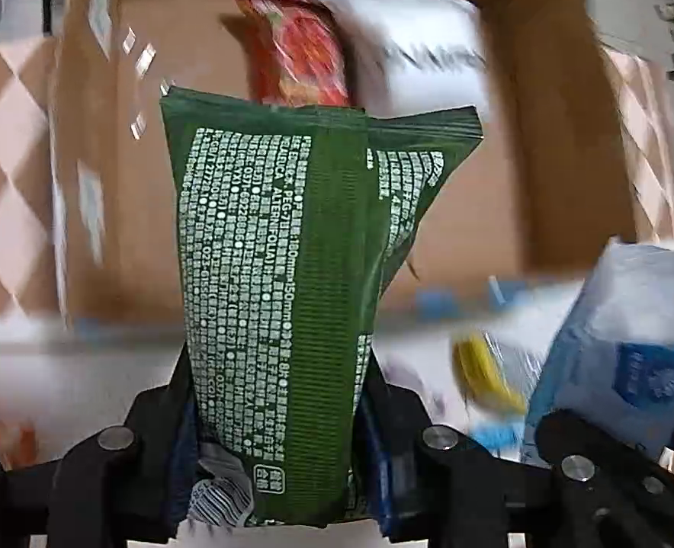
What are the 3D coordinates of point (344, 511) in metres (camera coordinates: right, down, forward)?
(0.003, 0.053, 0.095)

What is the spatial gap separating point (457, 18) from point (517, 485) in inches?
11.92

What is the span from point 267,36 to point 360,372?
0.804ft

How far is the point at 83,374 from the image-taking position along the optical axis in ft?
0.886

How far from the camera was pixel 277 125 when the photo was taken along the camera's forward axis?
0.088 meters

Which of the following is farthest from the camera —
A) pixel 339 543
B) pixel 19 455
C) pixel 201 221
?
pixel 339 543

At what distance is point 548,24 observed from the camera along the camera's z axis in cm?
29.8

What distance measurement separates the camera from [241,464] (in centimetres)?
9.2

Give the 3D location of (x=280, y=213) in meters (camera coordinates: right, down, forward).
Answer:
(-0.010, -0.011, 0.084)

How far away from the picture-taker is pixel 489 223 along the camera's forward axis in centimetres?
34.9

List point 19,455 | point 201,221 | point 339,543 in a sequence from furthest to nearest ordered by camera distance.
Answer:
point 339,543 → point 19,455 → point 201,221

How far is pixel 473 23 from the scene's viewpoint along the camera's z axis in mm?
294

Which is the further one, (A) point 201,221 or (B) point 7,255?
(B) point 7,255

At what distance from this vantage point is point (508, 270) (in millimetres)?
354

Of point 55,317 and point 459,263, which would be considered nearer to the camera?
point 55,317

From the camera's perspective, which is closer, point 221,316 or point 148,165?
point 221,316

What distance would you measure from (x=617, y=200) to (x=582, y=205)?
33 mm

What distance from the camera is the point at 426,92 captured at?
10.75 inches

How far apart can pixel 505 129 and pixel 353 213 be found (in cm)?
32.2

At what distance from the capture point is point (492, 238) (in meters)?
0.350

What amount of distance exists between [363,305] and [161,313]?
0.229 metres

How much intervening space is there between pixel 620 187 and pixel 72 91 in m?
0.332

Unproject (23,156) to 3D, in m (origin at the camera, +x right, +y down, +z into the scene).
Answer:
(-0.211, -0.076, 0.259)
